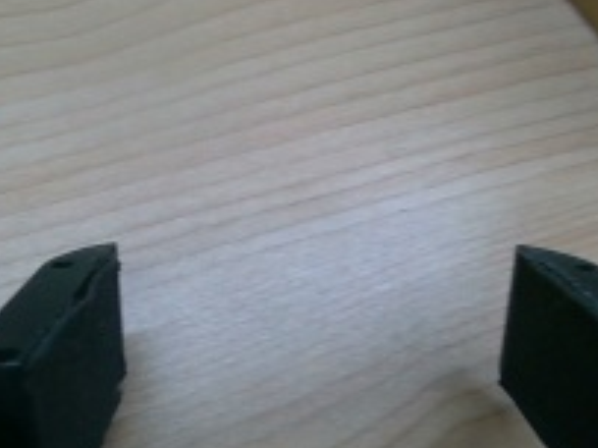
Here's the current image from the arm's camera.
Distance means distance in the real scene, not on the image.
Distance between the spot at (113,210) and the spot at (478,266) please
70mm.
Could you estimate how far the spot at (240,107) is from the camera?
138mm.
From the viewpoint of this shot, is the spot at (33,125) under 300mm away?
Yes.
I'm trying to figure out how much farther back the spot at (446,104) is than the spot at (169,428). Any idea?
45mm.
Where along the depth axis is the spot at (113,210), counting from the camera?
120mm.
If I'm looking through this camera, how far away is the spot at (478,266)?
123mm.
